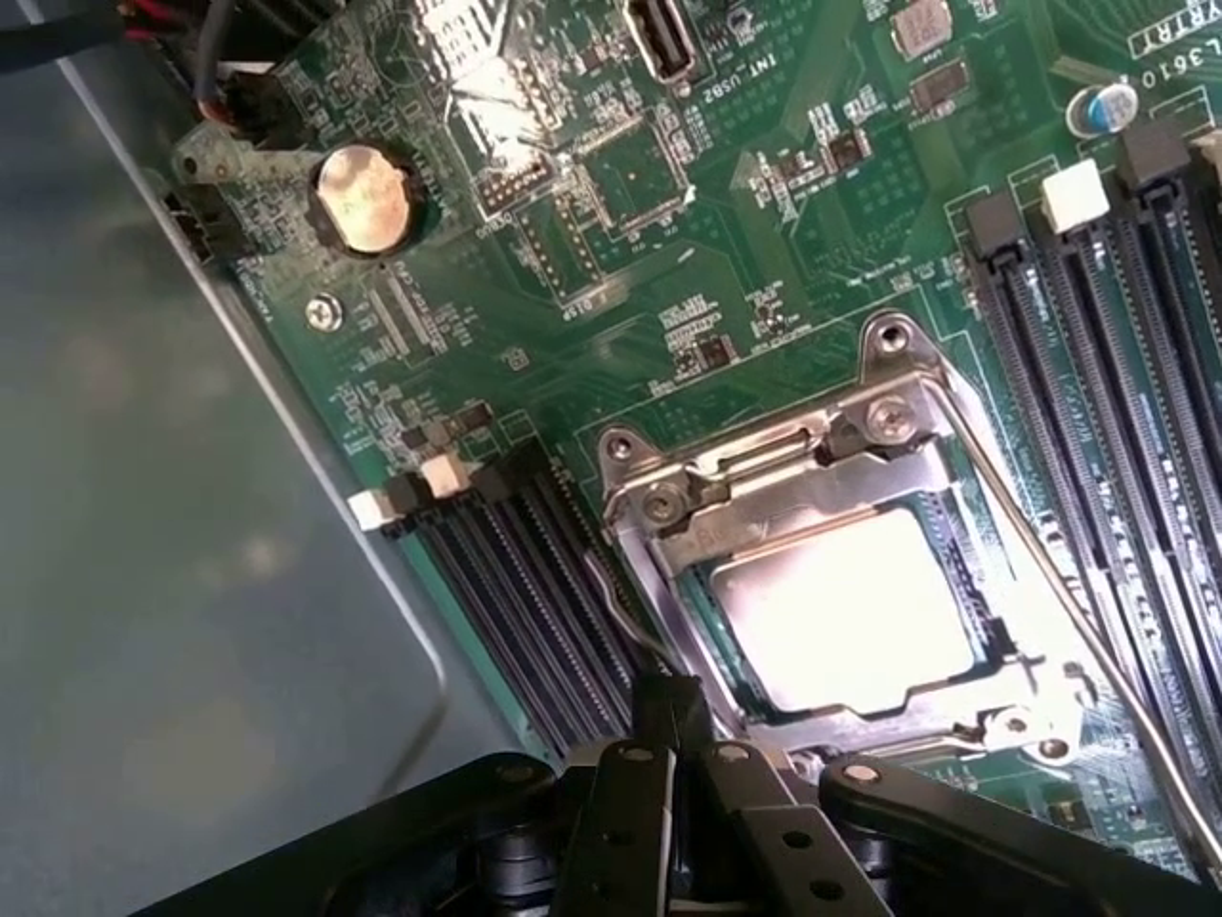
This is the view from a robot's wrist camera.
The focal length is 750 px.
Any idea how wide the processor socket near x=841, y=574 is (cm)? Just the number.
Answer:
4.2
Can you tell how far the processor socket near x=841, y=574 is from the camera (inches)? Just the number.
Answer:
5.7
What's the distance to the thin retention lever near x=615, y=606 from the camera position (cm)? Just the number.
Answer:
16.8
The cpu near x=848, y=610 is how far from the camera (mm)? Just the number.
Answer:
147
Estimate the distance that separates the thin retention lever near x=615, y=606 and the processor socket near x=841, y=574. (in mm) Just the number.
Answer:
50
